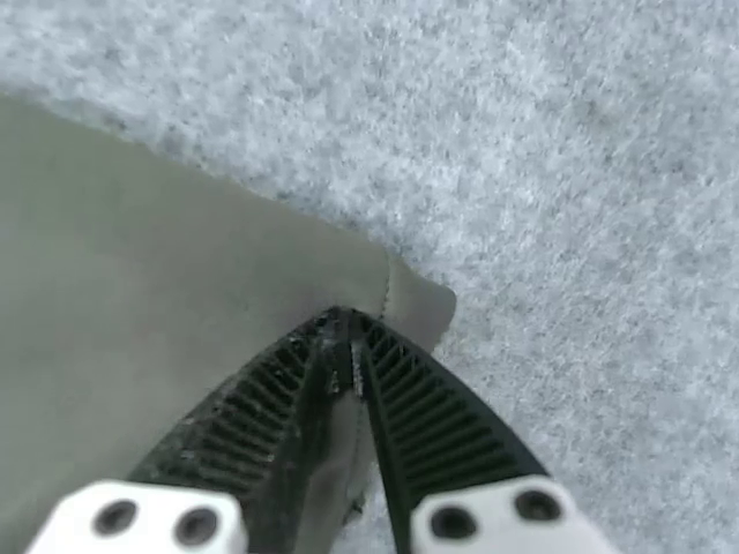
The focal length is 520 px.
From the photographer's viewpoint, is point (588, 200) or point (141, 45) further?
point (588, 200)

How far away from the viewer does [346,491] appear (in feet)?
0.464

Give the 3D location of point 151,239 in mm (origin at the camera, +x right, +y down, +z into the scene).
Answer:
(-50, -7, 123)

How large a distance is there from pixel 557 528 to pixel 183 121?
110 mm

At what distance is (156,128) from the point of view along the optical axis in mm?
121

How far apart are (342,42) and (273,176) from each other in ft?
0.118

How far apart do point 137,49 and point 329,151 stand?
4.8cm

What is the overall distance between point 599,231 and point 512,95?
0.046 meters

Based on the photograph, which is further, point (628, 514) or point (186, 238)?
point (628, 514)

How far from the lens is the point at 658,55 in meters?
0.142

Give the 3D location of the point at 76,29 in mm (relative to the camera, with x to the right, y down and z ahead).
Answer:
(-63, -53, 115)

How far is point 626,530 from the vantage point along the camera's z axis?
6.63 inches

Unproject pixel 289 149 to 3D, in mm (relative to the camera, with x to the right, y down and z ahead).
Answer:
(-18, -29, 128)

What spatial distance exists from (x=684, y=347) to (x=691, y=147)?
0.060m

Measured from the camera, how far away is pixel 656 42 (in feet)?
0.463

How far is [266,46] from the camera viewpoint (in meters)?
0.123

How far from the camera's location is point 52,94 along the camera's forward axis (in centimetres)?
11.6

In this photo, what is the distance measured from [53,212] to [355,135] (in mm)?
72

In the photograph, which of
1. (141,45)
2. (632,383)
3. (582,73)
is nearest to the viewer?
(141,45)

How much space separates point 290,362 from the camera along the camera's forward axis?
0.115 metres

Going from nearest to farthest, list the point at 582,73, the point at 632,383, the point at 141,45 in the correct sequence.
1. the point at 141,45
2. the point at 582,73
3. the point at 632,383

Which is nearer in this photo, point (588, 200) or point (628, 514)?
point (588, 200)

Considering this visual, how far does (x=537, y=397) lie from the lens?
0.504ft
